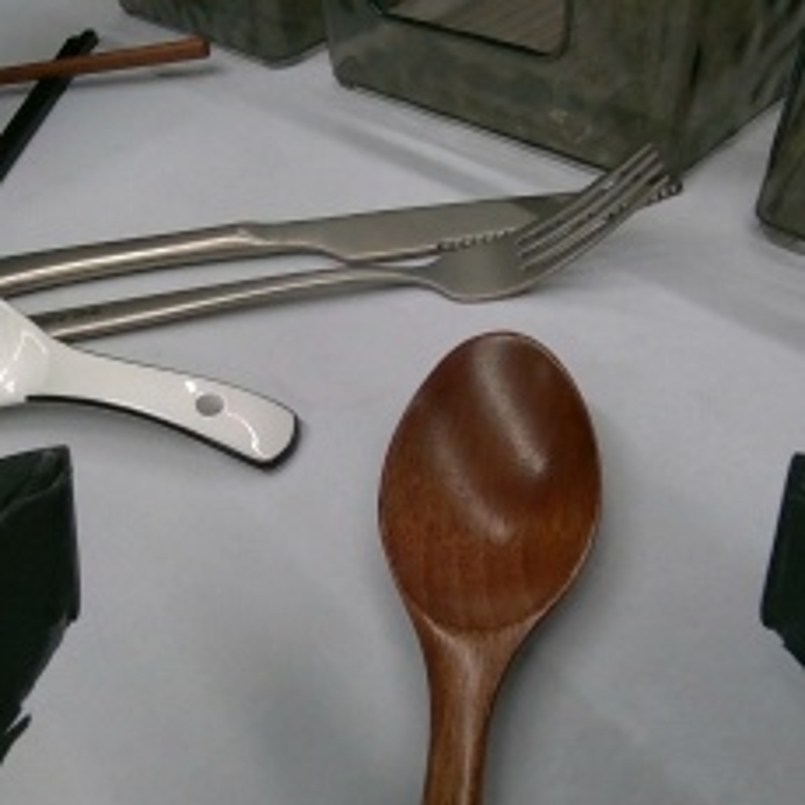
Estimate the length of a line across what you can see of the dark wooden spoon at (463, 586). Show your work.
Actual span ~ 3.0 cm
Endpoints: (397, 586), (572, 586)
Apparent span = 572 - 397 = 175 px
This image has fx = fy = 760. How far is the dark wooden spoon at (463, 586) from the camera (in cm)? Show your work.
Depth = focal length * actual span / apparent span = 760 * 3.0 / 175 = 13.0 cm
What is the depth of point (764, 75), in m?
0.219
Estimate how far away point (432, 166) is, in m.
0.245
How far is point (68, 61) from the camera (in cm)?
34.5
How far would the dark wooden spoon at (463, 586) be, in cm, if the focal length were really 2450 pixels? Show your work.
Depth = focal length * actual span / apparent span = 2450 * 3.0 / 175 = 42.0 cm
